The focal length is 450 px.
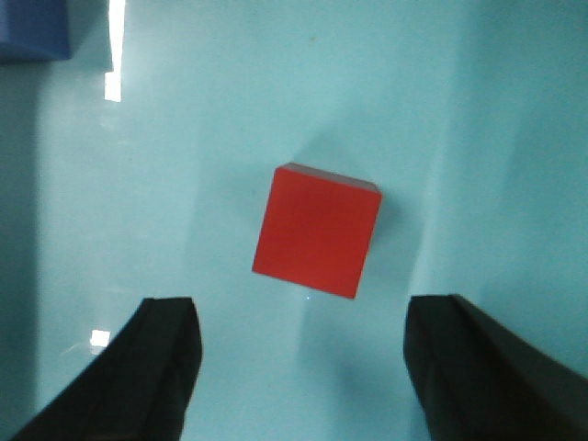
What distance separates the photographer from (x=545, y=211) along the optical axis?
18.2 centimetres

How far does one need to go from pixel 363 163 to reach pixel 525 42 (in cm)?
7.6

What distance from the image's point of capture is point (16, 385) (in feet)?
0.707

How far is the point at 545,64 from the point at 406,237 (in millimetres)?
84

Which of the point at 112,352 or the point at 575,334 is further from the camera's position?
the point at 575,334

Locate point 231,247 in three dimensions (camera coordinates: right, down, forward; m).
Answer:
(-0.027, 0.018, 0.198)

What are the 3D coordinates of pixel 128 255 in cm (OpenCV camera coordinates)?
(-7.4, 2.2, 20.4)

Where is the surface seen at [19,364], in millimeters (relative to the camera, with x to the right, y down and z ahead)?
(-128, 74, 214)

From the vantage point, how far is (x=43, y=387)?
0.704 feet

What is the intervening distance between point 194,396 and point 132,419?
14.7 centimetres

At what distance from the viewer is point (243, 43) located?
187 millimetres

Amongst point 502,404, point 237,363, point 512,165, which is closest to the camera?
point 502,404

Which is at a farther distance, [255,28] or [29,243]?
[29,243]

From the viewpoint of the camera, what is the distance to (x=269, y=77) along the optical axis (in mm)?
188

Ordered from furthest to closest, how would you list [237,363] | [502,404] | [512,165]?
[237,363]
[512,165]
[502,404]

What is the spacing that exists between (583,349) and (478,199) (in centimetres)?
7.5

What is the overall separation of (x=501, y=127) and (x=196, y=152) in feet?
0.408

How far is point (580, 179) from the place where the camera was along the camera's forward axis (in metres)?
0.178

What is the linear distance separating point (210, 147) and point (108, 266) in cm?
7.2

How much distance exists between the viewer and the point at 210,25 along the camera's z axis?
18.8 cm

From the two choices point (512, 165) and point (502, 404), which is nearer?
point (502, 404)

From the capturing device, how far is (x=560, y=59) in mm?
174

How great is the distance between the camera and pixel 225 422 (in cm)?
20.6
